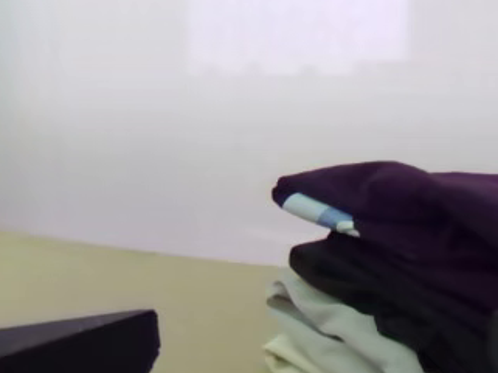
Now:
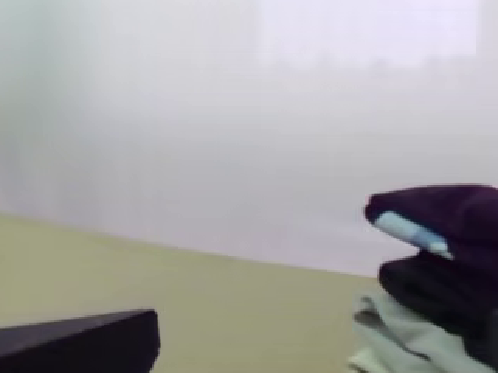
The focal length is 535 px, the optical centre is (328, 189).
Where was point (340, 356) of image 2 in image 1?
[256, 343]
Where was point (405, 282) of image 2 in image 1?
[315, 263]
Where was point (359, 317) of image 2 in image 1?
[271, 302]
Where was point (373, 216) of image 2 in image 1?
[280, 199]
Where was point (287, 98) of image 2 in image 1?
[206, 92]
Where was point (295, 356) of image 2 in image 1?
[212, 346]
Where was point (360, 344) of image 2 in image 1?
[275, 329]
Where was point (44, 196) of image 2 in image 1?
out of view
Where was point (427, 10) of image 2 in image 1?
[344, 0]
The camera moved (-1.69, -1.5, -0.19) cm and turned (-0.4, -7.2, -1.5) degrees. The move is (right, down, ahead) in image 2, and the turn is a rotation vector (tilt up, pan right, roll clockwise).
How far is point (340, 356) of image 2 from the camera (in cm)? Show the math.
In image 1: (256, 343)
Lens distortion: too large to triangulate
Estimated depth ≈ 41.8 cm
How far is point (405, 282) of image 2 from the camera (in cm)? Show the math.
In image 1: (315, 263)
Lens distortion: small
Without the rotation = (315, 263) rotated by (0.4, 7.2, 1.5) degrees = (380, 260)
Parallax in x = 380 - 405 = -25 px
Pixels from centre = 380 - 328 = 52 px
Depth = (focal length * move right - pixels from centre * move ahead) / parallax = (535 * (-1.69) - 52 * (-0.19)) / (-25) = (-904.15 - (-9.88)) / (-25) = -894.27 / (-25) = 35.8 cm
